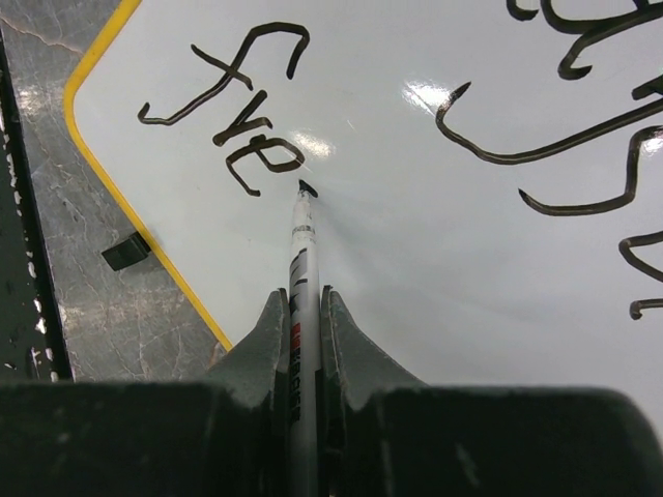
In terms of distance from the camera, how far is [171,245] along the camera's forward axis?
23.4 cm

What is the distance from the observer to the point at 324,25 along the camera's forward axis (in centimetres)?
15.2

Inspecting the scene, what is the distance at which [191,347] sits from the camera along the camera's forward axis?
27.1 cm

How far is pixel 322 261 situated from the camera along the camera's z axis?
7.86 inches

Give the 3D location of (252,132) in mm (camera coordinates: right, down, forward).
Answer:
(-33, -48, 184)

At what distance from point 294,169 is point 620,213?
4.55 inches

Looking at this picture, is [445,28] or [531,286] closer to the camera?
[445,28]

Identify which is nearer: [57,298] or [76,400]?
[76,400]

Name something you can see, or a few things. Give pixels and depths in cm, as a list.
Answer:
- marker (303, 233): 15.8 cm

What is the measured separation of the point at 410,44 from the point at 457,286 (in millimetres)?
91

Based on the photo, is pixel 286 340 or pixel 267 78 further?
pixel 267 78

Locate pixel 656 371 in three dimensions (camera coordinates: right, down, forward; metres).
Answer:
(0.115, 0.044, 0.162)

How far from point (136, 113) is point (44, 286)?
0.124 metres

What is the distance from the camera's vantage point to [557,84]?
135 millimetres

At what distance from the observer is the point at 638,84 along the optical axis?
12.8cm

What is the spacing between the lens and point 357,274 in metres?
0.195

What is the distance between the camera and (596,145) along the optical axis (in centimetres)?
13.9

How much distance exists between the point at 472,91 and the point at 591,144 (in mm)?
39
